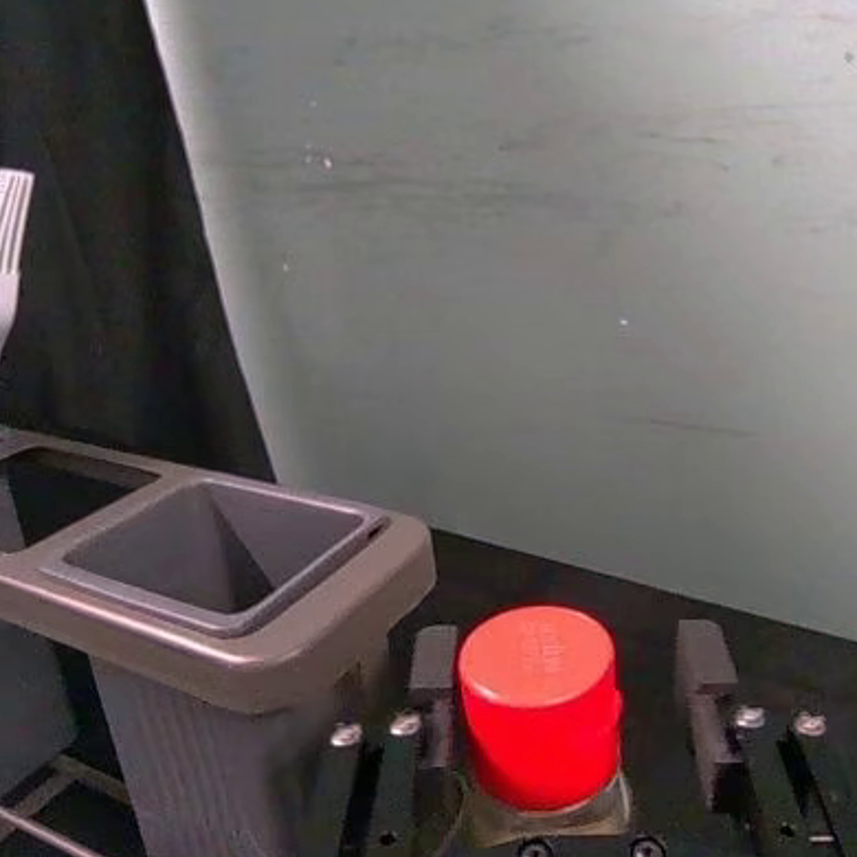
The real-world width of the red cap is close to 27 millimeters.
